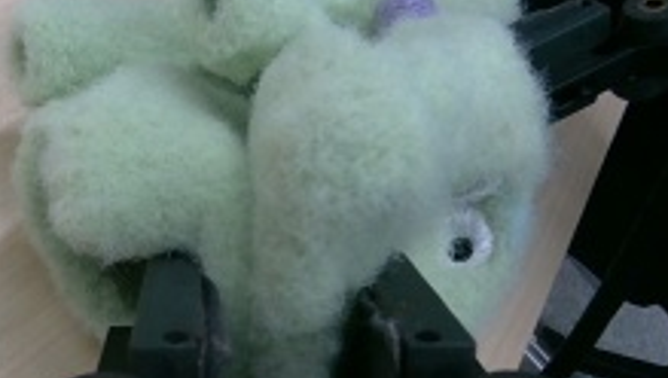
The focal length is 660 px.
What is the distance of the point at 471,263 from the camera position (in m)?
0.109

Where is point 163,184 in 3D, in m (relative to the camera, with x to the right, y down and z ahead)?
(-0.022, -0.001, 0.084)

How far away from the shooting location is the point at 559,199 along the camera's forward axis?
0.243m

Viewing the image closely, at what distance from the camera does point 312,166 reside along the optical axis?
3.16 inches

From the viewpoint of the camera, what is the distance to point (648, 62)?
0.134 m

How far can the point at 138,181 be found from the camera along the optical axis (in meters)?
0.083

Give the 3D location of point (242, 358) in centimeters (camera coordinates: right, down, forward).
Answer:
(-1.2, 2.3, 8.8)

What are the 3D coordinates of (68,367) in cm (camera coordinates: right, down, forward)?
(-4.3, 2.9, 10.1)

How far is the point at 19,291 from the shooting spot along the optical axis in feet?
0.354

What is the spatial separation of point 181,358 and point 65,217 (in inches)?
1.04

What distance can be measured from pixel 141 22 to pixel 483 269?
0.222 ft

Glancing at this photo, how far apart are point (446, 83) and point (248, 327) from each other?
0.139 ft

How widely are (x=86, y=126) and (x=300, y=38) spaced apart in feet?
0.103

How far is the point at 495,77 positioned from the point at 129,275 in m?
0.060

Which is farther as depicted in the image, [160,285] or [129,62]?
[129,62]

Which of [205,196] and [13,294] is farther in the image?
[13,294]

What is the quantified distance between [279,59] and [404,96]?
0.059 ft

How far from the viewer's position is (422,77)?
92mm

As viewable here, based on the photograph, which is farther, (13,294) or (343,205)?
(13,294)

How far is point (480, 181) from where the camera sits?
9.9 cm

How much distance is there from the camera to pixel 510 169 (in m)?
0.101
